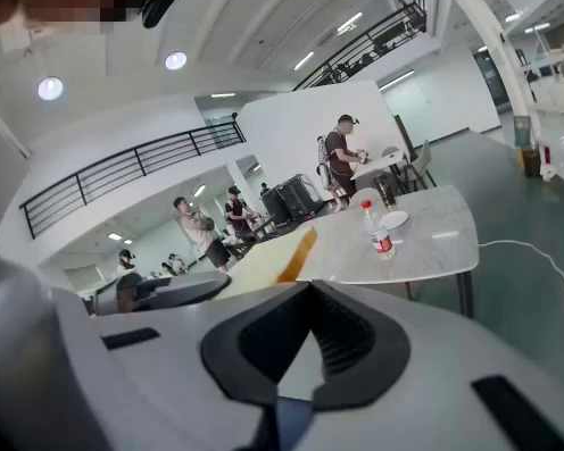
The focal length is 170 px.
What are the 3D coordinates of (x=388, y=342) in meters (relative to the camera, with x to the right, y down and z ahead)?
(0.035, 0.043, 0.049)

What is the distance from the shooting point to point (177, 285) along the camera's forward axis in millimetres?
156

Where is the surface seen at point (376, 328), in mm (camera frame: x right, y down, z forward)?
(35, 41, 56)

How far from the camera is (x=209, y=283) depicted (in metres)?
0.16

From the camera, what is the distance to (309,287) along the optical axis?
104mm

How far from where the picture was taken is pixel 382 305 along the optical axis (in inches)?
2.75

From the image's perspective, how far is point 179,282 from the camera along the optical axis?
161 mm

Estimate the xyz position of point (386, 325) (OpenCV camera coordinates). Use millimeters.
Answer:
(39, 41, 57)

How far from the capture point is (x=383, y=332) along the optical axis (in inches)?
2.12

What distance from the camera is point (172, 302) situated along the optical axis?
0.15m

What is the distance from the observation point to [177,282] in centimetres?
16.2

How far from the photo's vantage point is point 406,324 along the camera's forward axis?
0.178ft
